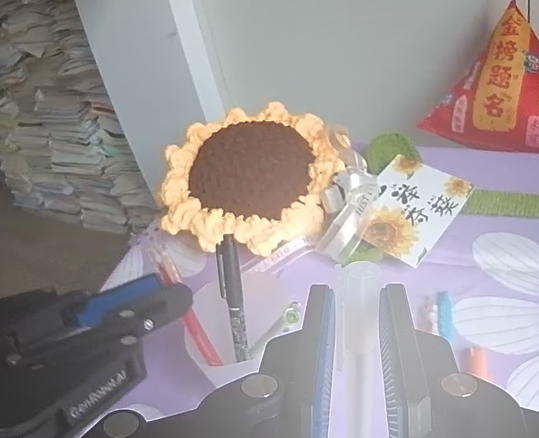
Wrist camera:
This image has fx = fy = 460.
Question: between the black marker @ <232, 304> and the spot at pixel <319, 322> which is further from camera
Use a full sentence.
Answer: Given the black marker @ <232, 304> and the spot at pixel <319, 322>, the farther one from the lens is the black marker @ <232, 304>.

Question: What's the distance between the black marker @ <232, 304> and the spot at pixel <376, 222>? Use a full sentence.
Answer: As the crow flies, the black marker @ <232, 304> to the spot at pixel <376, 222> is 0.170 m.

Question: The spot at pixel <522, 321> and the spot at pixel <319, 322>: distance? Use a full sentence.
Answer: The spot at pixel <522, 321> and the spot at pixel <319, 322> are 0.286 m apart.

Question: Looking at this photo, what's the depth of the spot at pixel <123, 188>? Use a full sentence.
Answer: The distance between the lens and the spot at pixel <123, 188> is 1.215 m.

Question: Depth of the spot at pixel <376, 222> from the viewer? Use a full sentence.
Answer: From where the picture was taken, the spot at pixel <376, 222> is about 0.401 m away.

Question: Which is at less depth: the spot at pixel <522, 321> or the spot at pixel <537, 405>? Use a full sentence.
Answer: Weighing the spot at pixel <522, 321> against the spot at pixel <537, 405> for camera distance, the nearer is the spot at pixel <537, 405>.

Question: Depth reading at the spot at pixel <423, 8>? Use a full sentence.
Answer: Relative to the camera, the spot at pixel <423, 8> sits at a depth of 0.577 m.

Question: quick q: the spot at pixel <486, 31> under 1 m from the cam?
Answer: yes

